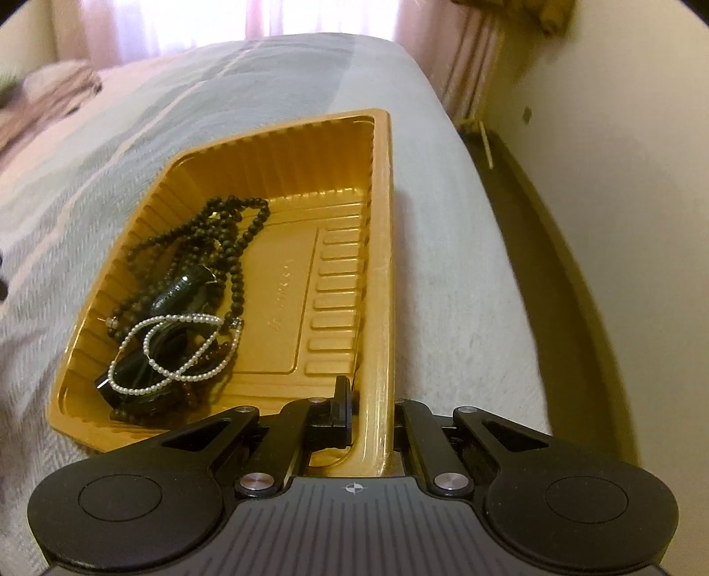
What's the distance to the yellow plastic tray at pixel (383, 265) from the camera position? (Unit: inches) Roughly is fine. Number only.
6
